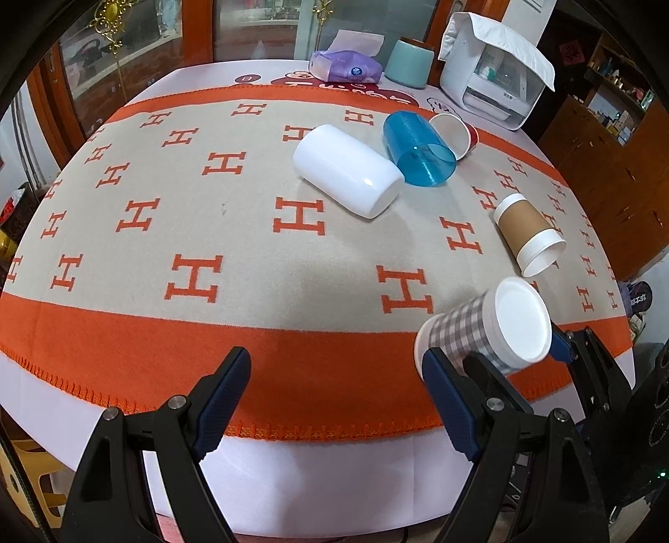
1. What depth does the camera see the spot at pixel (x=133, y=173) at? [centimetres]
22.9 cm
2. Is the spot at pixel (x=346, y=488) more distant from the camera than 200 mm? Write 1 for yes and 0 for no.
0
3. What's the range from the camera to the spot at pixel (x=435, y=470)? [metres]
0.145 m
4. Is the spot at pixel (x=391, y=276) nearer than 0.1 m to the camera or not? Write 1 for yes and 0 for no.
0
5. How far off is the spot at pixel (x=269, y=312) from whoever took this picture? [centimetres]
18.3 cm
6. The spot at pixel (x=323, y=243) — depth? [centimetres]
21.9 cm
